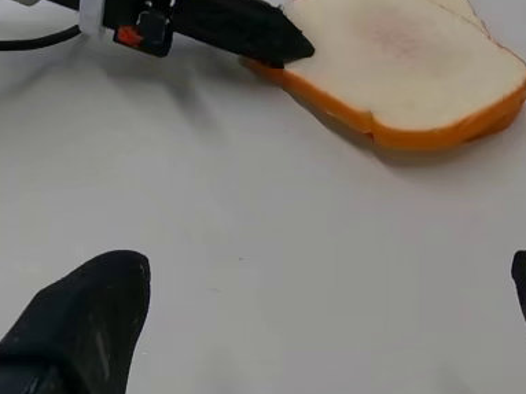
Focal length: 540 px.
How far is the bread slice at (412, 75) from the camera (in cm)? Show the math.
Real size ≈ 14.5 cm
Opposite edges: (290, 3), (503, 128)
Apparent size = √((503 − 290)² + (128 − 3)²) = 247 px
Depth = focal length × real size / apparent size = 540 × 14.5 / 247 = 31.7 cm
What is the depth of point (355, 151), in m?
0.273
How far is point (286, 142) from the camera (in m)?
0.275
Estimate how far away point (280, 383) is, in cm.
19.4
